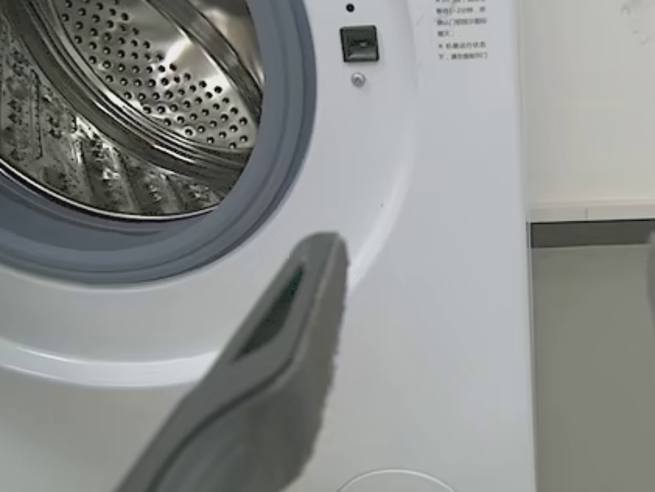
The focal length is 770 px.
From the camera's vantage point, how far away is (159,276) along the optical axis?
1.961ft

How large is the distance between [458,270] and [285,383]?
0.437 meters

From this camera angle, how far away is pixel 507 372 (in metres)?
0.554

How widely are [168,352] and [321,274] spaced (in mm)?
539

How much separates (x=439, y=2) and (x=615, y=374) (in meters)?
0.600

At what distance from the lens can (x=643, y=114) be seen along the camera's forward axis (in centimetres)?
101.8

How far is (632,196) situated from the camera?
1078 millimetres

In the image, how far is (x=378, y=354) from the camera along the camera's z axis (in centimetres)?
56.9

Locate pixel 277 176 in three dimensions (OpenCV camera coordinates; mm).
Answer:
(-32, -47, 533)

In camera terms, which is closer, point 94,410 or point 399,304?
point 399,304

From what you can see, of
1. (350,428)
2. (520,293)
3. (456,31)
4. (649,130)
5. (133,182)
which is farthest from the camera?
(649,130)

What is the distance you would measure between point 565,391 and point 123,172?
0.547 metres

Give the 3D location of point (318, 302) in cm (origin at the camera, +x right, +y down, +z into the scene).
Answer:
(-0.1, 0.7, 10.1)

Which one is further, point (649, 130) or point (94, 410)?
point (649, 130)

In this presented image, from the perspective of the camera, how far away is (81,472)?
0.695 meters

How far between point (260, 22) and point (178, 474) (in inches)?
17.07

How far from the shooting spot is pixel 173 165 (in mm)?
926

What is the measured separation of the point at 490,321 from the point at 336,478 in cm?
20.0

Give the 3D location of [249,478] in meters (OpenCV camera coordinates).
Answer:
(-0.008, 0.024, 0.083)

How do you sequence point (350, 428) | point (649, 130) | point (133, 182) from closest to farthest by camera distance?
point (350, 428)
point (133, 182)
point (649, 130)

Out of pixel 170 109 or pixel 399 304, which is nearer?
pixel 399 304

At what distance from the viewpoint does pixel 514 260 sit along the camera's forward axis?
1.653 feet

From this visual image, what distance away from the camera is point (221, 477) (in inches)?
3.16
